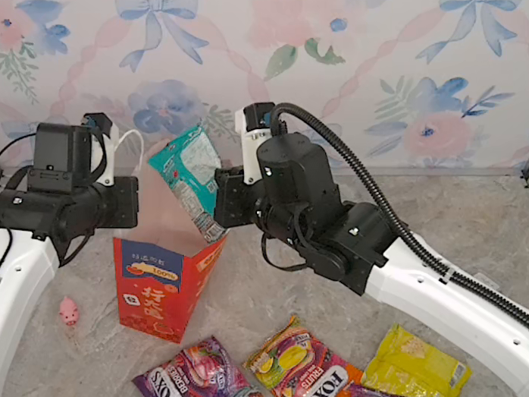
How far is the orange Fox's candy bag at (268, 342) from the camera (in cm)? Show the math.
Real size ~ 11.0 cm
Edges: (245, 365), (291, 319)
Size in the image = sqrt((291 - 245)**2 + (365 - 319)**2) = 65 px
Focal length ~ 570 px
Depth = focal length * real size / size in the image = 570 * 11.0 / 65 = 96.5 cm
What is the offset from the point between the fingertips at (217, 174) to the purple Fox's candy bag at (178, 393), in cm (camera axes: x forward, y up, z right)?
10.4, -32.6, -6.2
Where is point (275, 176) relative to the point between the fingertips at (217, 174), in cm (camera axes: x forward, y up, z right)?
-19.6, -2.2, 6.3
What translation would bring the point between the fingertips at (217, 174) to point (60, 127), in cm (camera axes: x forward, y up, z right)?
-16.4, 3.3, -16.2
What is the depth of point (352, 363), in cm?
94.7
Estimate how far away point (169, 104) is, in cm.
114.2
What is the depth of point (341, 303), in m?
1.026
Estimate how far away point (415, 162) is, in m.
1.268
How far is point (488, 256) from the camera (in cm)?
109.3
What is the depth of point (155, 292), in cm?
84.9
